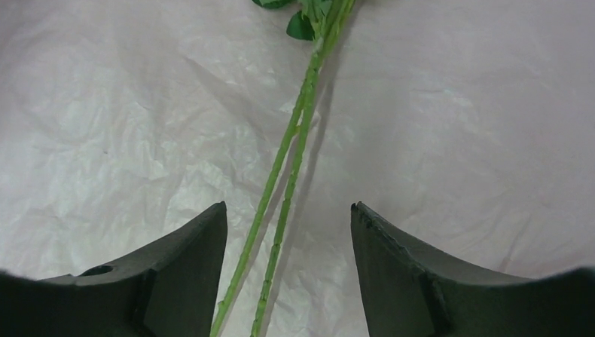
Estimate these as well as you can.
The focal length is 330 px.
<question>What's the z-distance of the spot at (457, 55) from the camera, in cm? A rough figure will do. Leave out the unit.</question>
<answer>20</answer>
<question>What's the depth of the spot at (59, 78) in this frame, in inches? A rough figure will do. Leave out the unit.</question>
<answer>9</answer>
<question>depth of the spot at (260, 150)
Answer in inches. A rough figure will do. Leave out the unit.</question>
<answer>8</answer>
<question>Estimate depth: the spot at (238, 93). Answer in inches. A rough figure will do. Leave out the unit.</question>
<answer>8</answer>
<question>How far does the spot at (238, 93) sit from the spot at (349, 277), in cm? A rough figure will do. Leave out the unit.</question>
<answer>14</answer>
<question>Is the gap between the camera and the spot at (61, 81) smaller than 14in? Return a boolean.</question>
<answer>True</answer>
